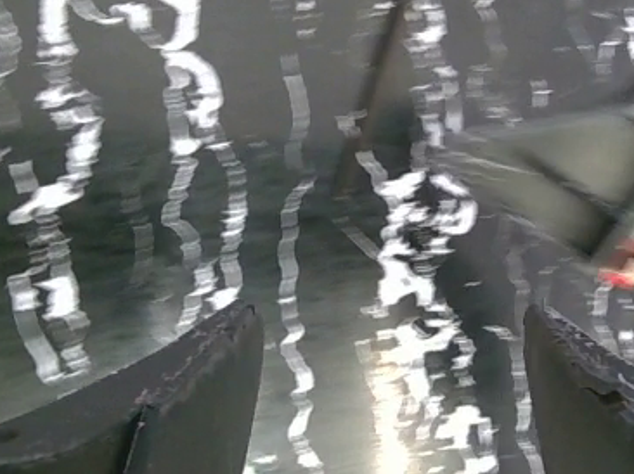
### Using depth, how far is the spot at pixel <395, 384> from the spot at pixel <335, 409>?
35 millimeters.

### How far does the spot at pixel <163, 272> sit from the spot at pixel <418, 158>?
142 millimeters.

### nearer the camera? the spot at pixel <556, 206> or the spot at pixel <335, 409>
The spot at pixel <556, 206>.

